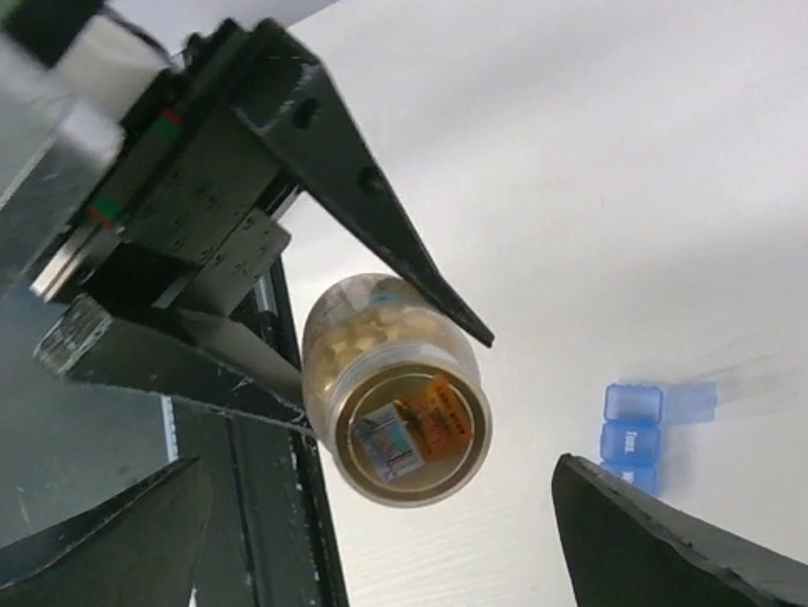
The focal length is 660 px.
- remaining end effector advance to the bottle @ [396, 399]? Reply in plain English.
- Counting only the direction the gripper points, the bottle @ [396, 399] is ahead of the jaw tips by 0.018 m.
